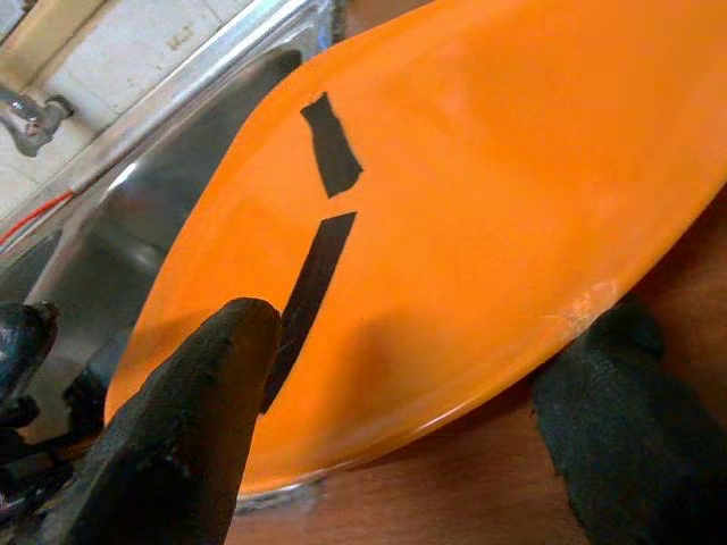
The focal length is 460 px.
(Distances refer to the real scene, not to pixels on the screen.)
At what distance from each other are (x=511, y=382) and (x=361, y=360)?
4.5cm

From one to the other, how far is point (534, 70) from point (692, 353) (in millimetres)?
97

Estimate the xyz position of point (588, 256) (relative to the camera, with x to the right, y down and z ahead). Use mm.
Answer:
(47, -3, 94)

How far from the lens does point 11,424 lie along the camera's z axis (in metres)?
0.183

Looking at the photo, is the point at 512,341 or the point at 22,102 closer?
the point at 512,341

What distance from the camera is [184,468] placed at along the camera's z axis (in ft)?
0.198

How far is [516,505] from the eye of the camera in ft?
0.305

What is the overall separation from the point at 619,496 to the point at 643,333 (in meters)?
0.029

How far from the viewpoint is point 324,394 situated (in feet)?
0.420

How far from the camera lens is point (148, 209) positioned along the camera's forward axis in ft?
1.744

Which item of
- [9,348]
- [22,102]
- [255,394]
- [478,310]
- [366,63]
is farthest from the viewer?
[22,102]

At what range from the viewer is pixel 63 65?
20.91 inches

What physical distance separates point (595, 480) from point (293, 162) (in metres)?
0.192

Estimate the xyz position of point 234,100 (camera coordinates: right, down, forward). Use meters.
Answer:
(-0.129, -0.170, 0.456)

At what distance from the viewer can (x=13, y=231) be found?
0.659 meters

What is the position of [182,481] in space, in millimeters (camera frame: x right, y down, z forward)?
(-24, 28, 60)

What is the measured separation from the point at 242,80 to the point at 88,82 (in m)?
0.238

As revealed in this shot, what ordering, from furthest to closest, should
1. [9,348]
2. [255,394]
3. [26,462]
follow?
[26,462]
[9,348]
[255,394]

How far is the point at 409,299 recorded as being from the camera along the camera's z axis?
12.6cm

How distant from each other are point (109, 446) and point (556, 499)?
0.080m

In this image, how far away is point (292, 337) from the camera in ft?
0.495

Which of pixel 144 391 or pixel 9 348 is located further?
pixel 9 348
